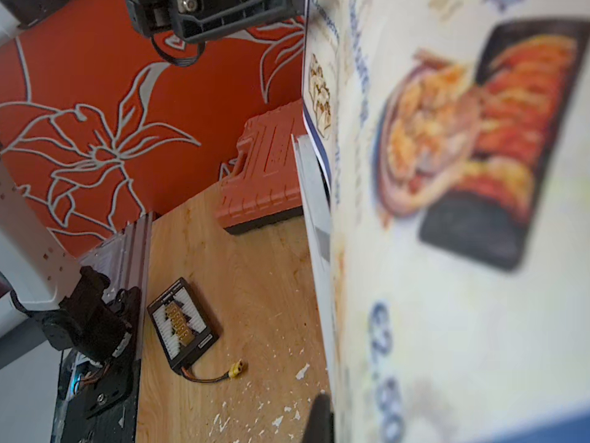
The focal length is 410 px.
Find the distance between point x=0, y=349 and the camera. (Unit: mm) About 856 mm.
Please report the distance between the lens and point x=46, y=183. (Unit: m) The depth is 0.861 m.
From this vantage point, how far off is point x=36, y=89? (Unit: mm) Around 761 mm.
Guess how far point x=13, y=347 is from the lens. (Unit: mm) Estimated at 841 mm.
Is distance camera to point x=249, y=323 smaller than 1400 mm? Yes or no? Yes.
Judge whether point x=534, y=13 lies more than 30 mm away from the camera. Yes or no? Yes.
